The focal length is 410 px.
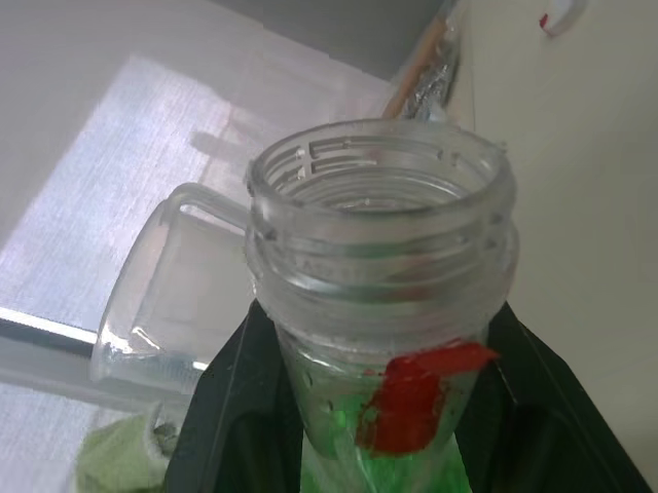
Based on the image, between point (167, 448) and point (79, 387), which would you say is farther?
point (79, 387)

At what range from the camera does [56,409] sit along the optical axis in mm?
658

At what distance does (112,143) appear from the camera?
0.878 m

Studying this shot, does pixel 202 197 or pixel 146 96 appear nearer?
pixel 202 197

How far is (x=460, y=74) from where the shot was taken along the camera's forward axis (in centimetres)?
47.4

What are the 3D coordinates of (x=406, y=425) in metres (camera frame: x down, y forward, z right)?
(0.028, 0.063, 0.012)

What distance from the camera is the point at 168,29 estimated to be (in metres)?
0.888

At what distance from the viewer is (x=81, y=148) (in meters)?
0.857

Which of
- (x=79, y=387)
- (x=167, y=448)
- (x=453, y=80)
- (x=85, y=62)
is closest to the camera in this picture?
(x=167, y=448)

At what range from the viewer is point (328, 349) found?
60mm

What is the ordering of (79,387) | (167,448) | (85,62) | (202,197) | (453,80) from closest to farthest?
(167,448), (202,197), (453,80), (79,387), (85,62)

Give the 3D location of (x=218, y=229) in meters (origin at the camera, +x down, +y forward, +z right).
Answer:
(-0.015, 0.389, -0.107)

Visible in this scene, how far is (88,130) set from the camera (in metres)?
0.865

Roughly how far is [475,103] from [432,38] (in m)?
0.152

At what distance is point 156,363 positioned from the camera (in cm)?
35.5

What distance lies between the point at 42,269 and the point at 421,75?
2.534ft

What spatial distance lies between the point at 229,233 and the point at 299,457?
343 millimetres

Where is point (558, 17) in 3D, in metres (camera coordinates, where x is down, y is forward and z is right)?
(-0.175, 0.306, 0.176)

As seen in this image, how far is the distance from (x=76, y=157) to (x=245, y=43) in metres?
0.451

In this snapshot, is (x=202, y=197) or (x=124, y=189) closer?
(x=202, y=197)

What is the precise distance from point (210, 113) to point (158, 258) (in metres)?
0.682

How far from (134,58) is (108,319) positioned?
764 mm

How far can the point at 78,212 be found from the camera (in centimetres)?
83.1
